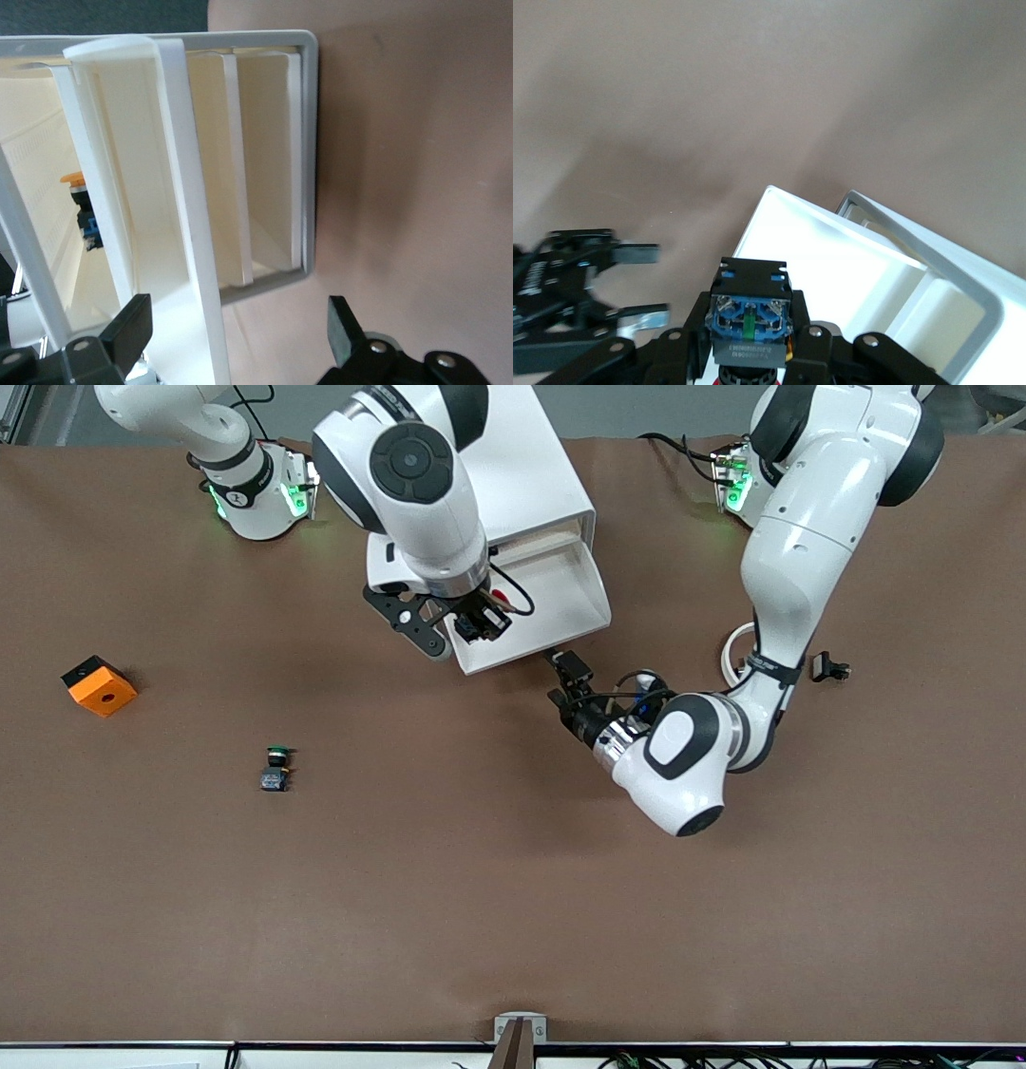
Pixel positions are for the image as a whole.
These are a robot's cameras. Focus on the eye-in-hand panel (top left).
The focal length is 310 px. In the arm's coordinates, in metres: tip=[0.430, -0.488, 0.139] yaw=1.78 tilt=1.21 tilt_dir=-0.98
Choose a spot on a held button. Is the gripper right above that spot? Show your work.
Held button: pixel (83, 209)
Going straight down, the gripper lands at: (438, 248)
Gap right in the picture ≈ -0.198 m
Gap up in the picture ≈ -0.013 m, ignoring height (the point only appears above the landing spot because of the viewpoint)
Picture right, in the arm's axes = (cos(yaw), sin(yaw)) = (cos(1.78), sin(1.78)) = (-0.208, 0.978)
Picture up, in the arm's axes = (-sin(yaw), cos(yaw)) = (-0.978, -0.208)
Move = gap right * picture right + gap up * picture up = -0.198 * (-0.208, 0.978) + (-0.013) * (-0.978, -0.208) = (0.054, -0.191) m
Goal = tip + move = (0.430, -0.488) + (0.054, -0.191) = (0.484, -0.679) m
Distance to move = sqrt(0.054^2 + (-0.191)^2) = 0.198 m
Lined up (within 0.02 m)? 0.198 >= 0.02, so no
